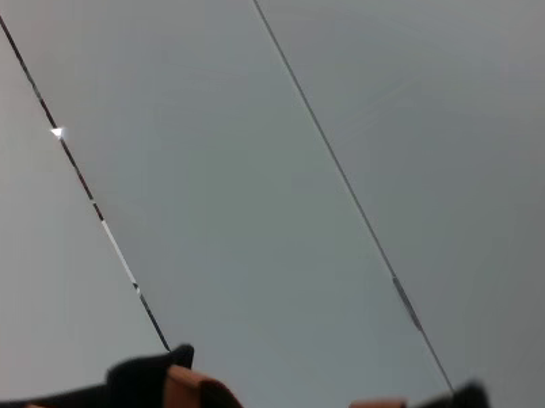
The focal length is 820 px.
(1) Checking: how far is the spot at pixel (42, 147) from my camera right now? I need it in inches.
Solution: Roughly 35.4in from the viewpoint.
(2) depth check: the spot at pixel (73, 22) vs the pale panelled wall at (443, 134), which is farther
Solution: The spot at pixel (73, 22) is deeper.
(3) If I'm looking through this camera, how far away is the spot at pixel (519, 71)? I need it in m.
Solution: I'd estimate 0.497m.
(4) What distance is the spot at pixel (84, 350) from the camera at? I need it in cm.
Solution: The depth is 84.9cm.
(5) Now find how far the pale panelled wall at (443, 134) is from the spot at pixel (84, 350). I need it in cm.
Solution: Roughly 46.9cm in a straight line.
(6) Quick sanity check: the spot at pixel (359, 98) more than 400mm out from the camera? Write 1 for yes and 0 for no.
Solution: 1
